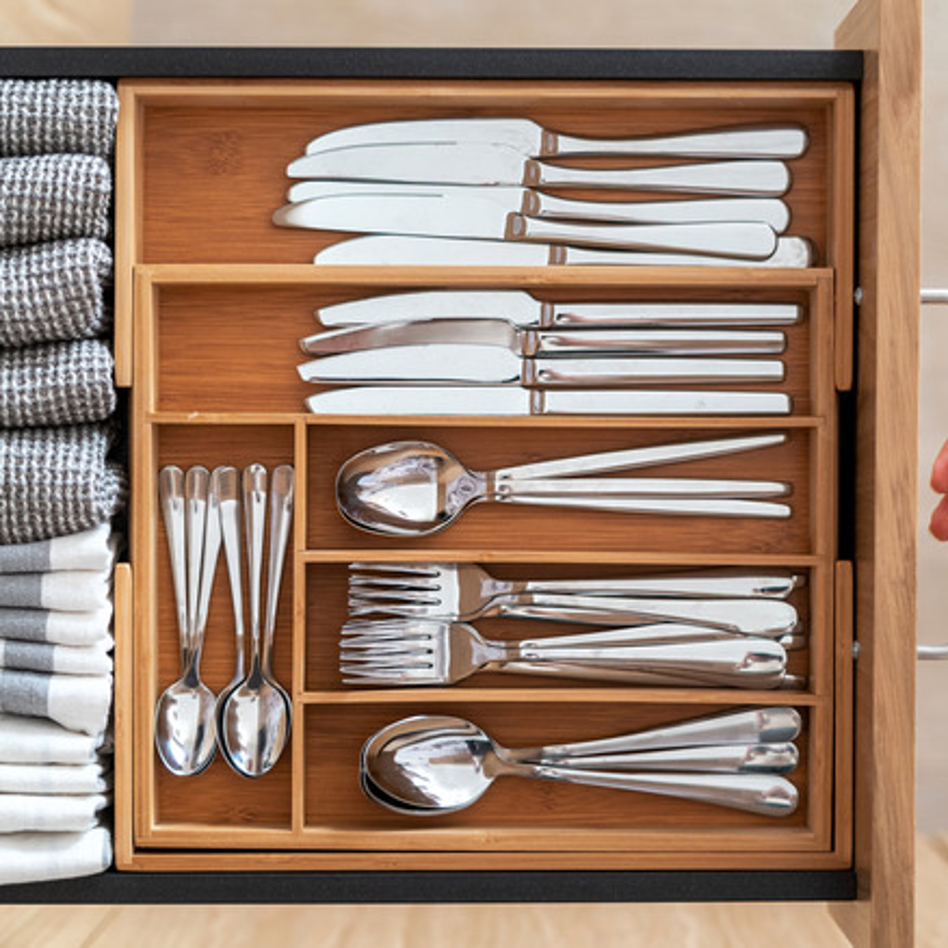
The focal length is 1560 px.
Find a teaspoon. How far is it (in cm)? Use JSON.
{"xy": [191, 607], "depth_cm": 70.7}
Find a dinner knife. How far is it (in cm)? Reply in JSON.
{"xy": [537, 169], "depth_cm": 71.8}
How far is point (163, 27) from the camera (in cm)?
89.1
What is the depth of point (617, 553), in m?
0.701
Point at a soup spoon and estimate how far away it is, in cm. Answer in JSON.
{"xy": [455, 485], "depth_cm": 71.4}
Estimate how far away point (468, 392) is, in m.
0.709
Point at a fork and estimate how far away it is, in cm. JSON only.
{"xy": [576, 598], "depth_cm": 71.8}
